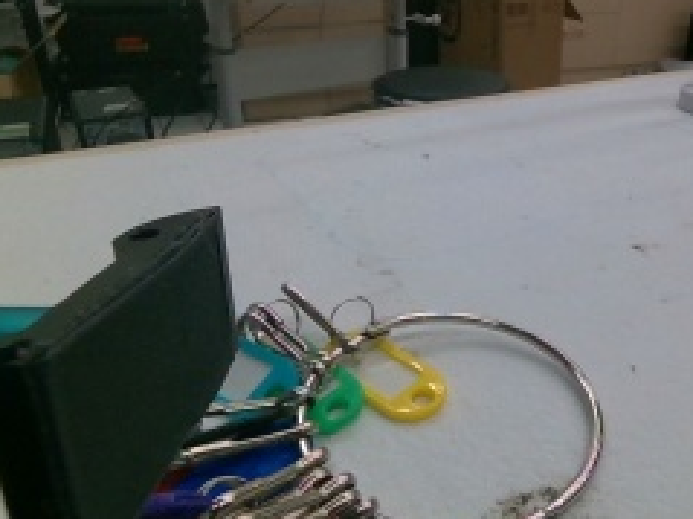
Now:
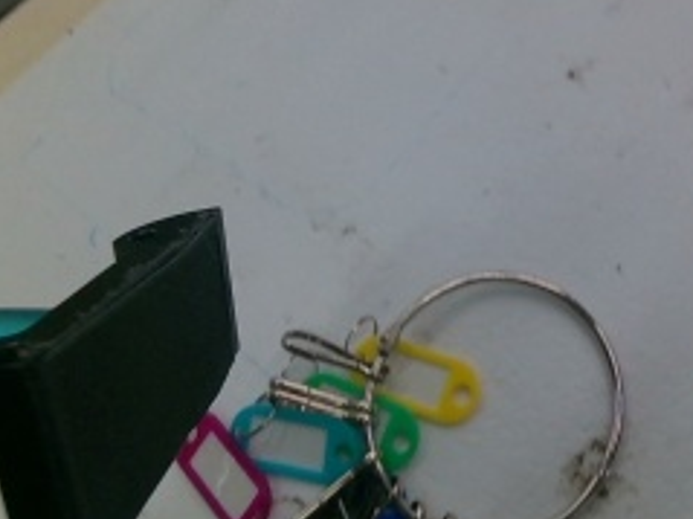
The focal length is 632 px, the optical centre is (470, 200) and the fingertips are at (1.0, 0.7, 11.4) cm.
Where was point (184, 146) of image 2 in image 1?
[287, 197]
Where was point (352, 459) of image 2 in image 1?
[280, 397]
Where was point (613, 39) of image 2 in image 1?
[683, 240]
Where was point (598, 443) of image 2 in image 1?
[551, 492]
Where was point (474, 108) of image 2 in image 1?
[539, 241]
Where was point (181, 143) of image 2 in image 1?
[287, 196]
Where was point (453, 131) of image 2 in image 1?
[514, 247]
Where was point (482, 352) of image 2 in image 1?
[461, 381]
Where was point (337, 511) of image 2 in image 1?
[225, 429]
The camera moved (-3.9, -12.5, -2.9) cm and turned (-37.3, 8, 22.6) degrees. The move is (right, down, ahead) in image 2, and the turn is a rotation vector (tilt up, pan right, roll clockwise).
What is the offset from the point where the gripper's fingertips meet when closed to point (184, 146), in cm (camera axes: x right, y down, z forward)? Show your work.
Same point in image 1: (287, 197)
Lens distortion: small
Corrected for the turn = (287, 197) rotated by (37.3, -8, -22.6) degrees = (55, -162)
Shift in y = -162 − 146 = -308 px
Pixels from centre = -162 − 200 = -362 px
Depth = (focal length × move down − pixels from centre × move ahead) ÷ shift = (632 × (-12.5) − (-362) × (-2.9)) ÷ (-308) = (-7900 − 1049.8) ÷ (-308) = -8949.8 ÷ (-308) = 29.1 cm
Right of the camera = (x − centre x) × depth ÷ focal length = (184 − 470) × 29.1 ÷ 632 = -13.2 cm
Down from the camera = (y − centre y) × depth ÷ focal length = (146 − 200) × 29.1 ÷ 632 = -2.5 cm
From the fingertips = (right, down, depth) − fingertips = (-13.2, -2.5, 29.1) − (1.0, 0.7, 11.4) = (-14.2, -3.2, 17.7) cm
If I closed now, would that point be between the fingertips? no
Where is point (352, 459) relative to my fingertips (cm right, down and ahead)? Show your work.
Same point in image 1: (280, 397)
Lens distortion: small
Corrected for the turn = (280, 397) rotated by (37.3, -8, -22.6) degrees = (195, 61)
Shift in y = 61 − 459 = -398 px
Pixels from centre = 61 − 200 = -139 px
Depth = (focal length × move down − pixels from centre × move ahead) ÷ shift = (632 × (-12.5) − (-139) × (-2.9)) ÷ (-398) = (-7900 − 403.1) ÷ (-398) = -8303.1 ÷ (-398) = 20.9 cm
Right of the camera = (x − centre x) × depth ÷ focal length = (352 − 470) × 20.9 ÷ 632 = -3.9 cm
Down from the camera = (y − centre y) × depth ÷ focal length = (459 − 200) × 20.9 ÷ 632 = 8.6 cm
From the fingertips = (right, down, depth) − fingertips = (-3.9, 8.6, 20.9) − (1.0, 0.7, 11.4) = (-4.9, 7.9, 9.5) cm
If I closed now, would that point be between the fingertips? no
